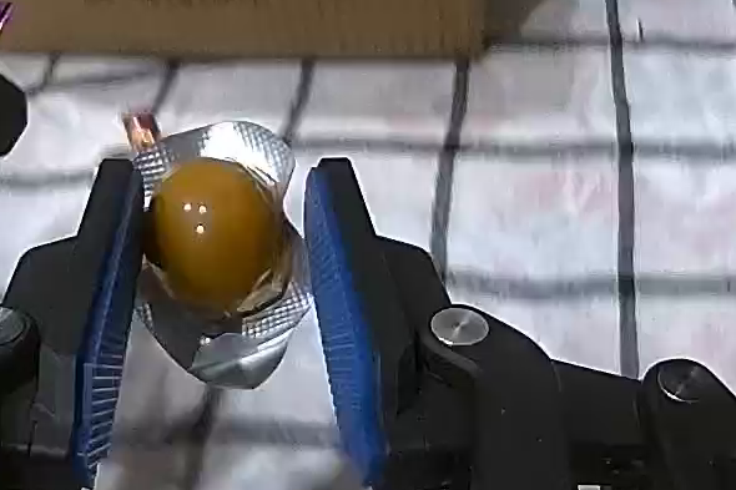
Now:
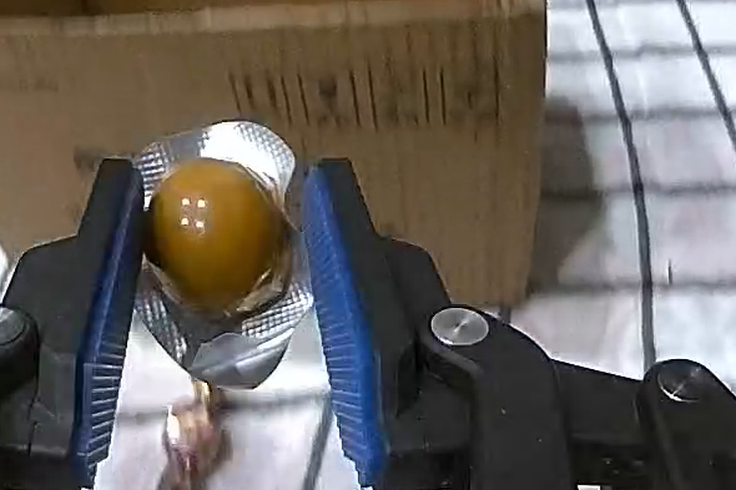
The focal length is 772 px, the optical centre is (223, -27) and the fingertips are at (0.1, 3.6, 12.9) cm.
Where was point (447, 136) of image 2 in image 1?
out of view
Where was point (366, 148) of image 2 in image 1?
out of view
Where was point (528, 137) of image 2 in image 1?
out of view
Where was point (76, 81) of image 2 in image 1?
out of view
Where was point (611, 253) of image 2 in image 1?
[577, 12]
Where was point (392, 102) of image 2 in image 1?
out of view
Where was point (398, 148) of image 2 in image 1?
out of view
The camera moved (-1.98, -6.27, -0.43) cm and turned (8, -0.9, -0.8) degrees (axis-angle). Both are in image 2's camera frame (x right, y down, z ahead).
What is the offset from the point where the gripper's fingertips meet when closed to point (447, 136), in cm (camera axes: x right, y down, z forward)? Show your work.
Match in image 1: out of view, so can't triangulate
Depth by eye ≈ 22.6 cm
Right of the camera ≈ 6.9 cm
Down from the camera ≈ 5.0 cm
From the fingertips = (right, down, depth) - fingertips = (6.9, 5.0, 22.6) - (0.1, 3.6, 12.9) = (6.8, 1.4, 9.7) cm
Between the fingers? no
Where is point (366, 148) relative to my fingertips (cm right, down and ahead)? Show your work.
Match in image 1: out of view, so can't triangulate
Depth by eye ≈ 23.6 cm
Right of the camera ≈ 4.5 cm
Down from the camera ≈ 5.5 cm
From the fingertips = (right, down, depth) - fingertips = (4.5, 5.5, 23.6) - (0.1, 3.6, 12.9) = (4.4, 1.9, 10.7) cm
Between the fingers? no
